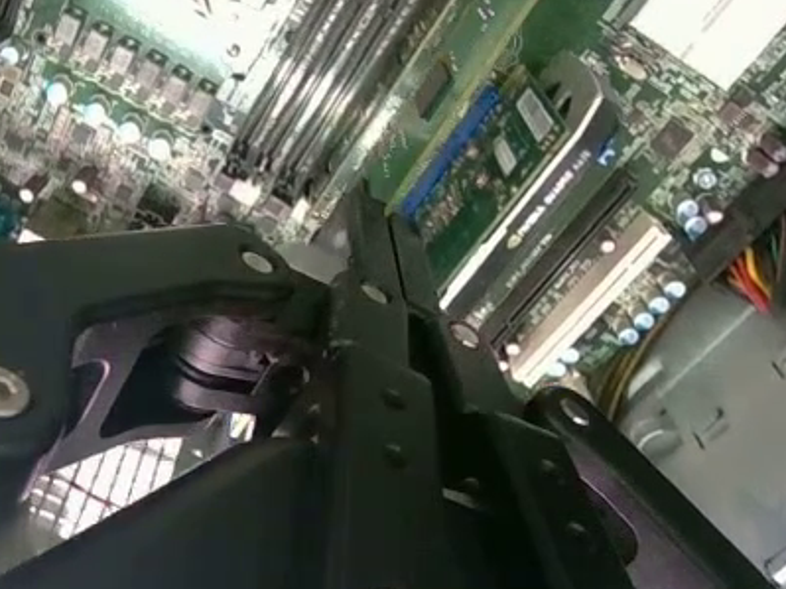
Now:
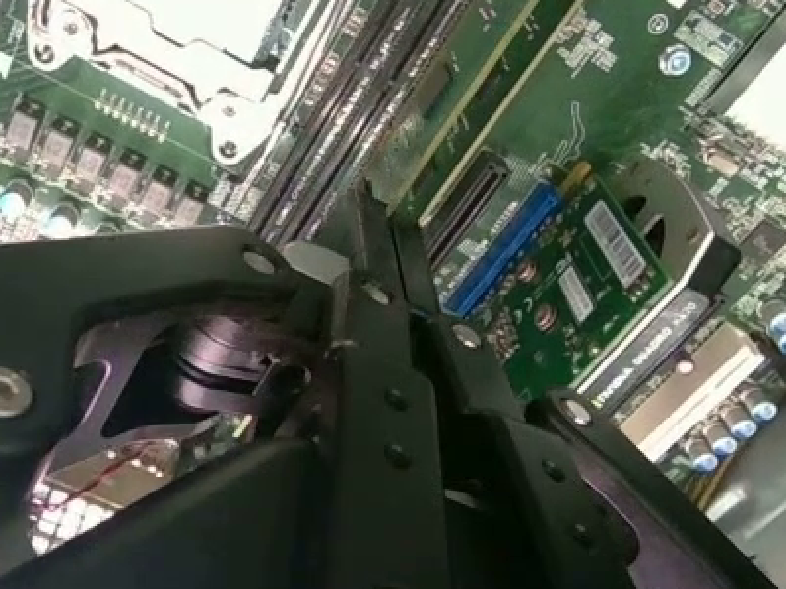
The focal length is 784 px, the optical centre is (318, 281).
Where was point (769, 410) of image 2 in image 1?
[679, 289]
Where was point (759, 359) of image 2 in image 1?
[666, 238]
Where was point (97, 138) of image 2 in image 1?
[127, 40]
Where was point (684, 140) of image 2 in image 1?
[603, 50]
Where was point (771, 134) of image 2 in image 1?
[671, 45]
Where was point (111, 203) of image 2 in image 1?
[136, 96]
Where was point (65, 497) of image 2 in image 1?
hidden
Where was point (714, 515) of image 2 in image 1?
[636, 383]
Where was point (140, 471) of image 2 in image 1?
hidden
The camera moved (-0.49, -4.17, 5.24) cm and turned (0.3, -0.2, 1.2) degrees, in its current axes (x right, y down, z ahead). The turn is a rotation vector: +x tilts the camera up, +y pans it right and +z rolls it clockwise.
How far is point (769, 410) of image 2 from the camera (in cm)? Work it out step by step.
In image 1: (679, 289)
Lens distortion: small
Without the rotation = (679, 289) rotated by (-0.3, 0.2, -1.2) degrees = (682, 286)
Disparity in y = 286 - 410 = -124 px
Pixels from centre = 286 - 281 = 5 px
Depth = (focal length * move down - pixels from centre * move ahead) / disparity = (784 * (-4.17) - 5 * 5.24) / (-124) = (-3269.28 - 26.2) / (-124) = -3295.48 / (-124) = 26.6 cm
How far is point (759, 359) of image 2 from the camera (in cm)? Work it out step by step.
In image 1: (666, 238)
Lens distortion: small
Without the rotation = (666, 238) rotated by (-0.3, 0.2, -1.2) degrees = (668, 235)
Disparity in y = 235 - 359 = -124 px
Pixels from centre = 235 - 281 = -46 px
Depth = (focal length * move down - pixels from centre * move ahead) / disparity = (784 * (-4.17) - (-46) * 5.24) / (-124) = (-3269.28 - (-241.04)) / (-124) = -3028.24 / (-124) = 24.4 cm
